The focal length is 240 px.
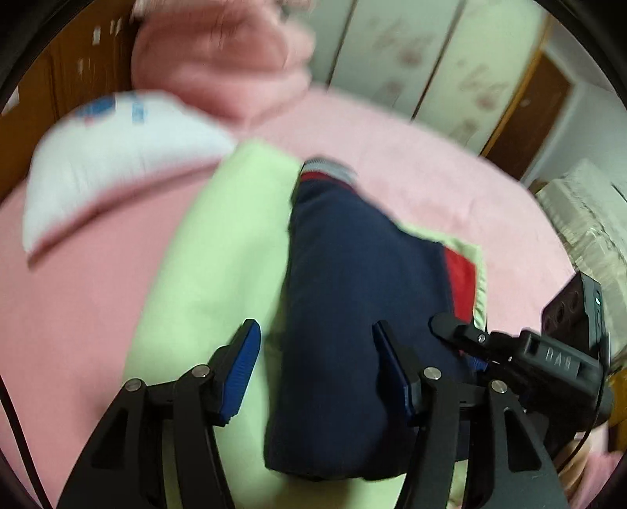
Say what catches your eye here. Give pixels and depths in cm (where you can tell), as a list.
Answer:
- green cloth (220,251): 13.1 cm
- pink bed (78,274)
- navy garment (353,282)

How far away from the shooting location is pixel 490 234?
0.555 meters

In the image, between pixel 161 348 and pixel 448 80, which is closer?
pixel 161 348

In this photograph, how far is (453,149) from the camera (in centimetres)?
102.7

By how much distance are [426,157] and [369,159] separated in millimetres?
326

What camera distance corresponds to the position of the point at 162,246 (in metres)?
0.280

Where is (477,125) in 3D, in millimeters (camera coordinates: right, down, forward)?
(1429, -1230, 1470)

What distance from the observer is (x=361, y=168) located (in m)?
0.562

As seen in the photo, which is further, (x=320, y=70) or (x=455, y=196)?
(x=320, y=70)

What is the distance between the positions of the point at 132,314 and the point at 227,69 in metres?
0.699

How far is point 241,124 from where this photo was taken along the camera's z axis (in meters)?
0.593

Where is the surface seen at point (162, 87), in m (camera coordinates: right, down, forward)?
(-0.474, -0.570, 0.499)

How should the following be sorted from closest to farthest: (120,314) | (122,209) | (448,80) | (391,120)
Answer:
(120,314) → (122,209) → (391,120) → (448,80)

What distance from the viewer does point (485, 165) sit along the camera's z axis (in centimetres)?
109.5

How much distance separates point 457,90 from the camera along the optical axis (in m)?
1.296

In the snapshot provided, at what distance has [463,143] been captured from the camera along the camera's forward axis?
166.1 centimetres

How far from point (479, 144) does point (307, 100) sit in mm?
1749

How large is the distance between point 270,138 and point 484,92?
198.1 cm
